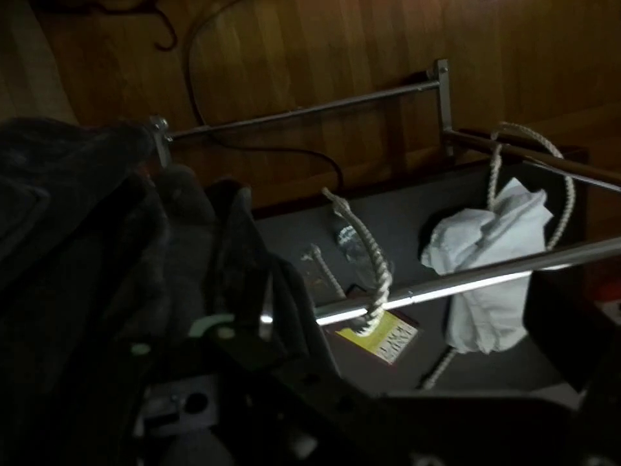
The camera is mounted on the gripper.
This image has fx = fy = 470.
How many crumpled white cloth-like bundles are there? Just one
How far from the camera would you say the spot at pixel <251, 25> is? Measure in cm. About 115 centimetres
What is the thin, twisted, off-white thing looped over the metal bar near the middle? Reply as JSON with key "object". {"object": "rope"}
distance from the spot at pixel <251, 25> to the spot at <472, 283>? Measure in cm. About 92 centimetres
Distance of the spot at pixel <402, 198> relative to the spot at pixel <472, 378>? Measure in cm. About 44 centimetres
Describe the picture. A dim view of a metal rail frame with ropes over a dark surface holding a crumpled white item and a small yellow-and-white card-like item, with dark grey fabric on the left and a wooden floor behind.
Is the spot at pixel <495, 365> nearer the camera than the spot at <472, 283>, or is it the reverse? The spot at <472, 283>
